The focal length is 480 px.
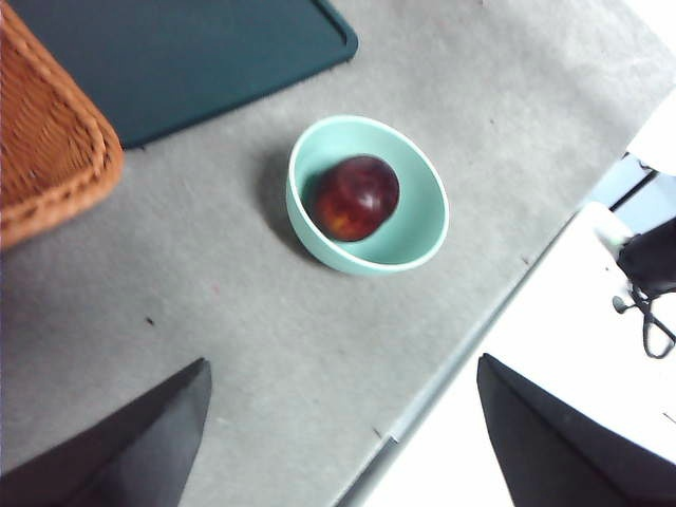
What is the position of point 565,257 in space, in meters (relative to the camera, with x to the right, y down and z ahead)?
(0.211, 0.003, 0.463)

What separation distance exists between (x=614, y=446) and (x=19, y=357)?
0.912ft

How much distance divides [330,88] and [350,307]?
0.206 meters

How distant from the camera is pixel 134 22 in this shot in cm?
36.7

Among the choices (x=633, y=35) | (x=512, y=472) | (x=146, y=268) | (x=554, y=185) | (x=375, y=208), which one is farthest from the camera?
(x=633, y=35)

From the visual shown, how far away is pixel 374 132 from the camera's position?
14.30 inches

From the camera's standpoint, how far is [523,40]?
1.980 ft

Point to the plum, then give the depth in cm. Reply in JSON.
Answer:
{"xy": [357, 196], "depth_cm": 32.3}

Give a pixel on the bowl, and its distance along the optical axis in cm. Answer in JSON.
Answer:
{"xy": [417, 248], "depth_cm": 34.1}

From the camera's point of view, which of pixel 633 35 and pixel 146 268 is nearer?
pixel 146 268

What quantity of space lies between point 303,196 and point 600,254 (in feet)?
1.041

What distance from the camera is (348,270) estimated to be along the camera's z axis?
33.5cm

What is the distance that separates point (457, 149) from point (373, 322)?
21.2cm

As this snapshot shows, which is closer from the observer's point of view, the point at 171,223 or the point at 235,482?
the point at 235,482

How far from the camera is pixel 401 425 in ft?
1.072

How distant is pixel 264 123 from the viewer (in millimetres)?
384

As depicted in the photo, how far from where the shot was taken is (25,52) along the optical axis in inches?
10.15

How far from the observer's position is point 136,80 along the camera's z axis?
1.132 feet

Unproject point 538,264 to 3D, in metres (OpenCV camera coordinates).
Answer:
(0.179, 0.010, 0.448)
